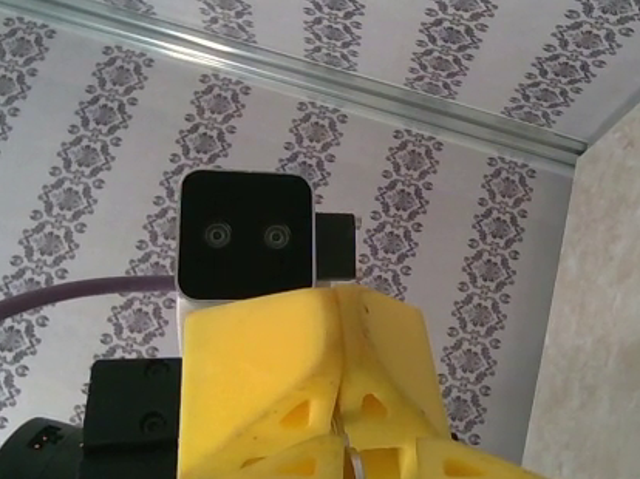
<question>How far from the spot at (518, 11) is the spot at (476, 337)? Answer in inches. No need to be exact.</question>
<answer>15</answer>
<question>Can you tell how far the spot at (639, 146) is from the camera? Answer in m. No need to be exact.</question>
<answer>0.57</answer>
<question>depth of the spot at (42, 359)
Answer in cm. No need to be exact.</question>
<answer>75</answer>
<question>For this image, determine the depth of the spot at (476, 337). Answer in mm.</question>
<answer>755</answer>
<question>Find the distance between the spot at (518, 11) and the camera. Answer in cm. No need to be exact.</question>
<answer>59</answer>
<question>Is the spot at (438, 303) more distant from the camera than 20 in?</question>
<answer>Yes</answer>
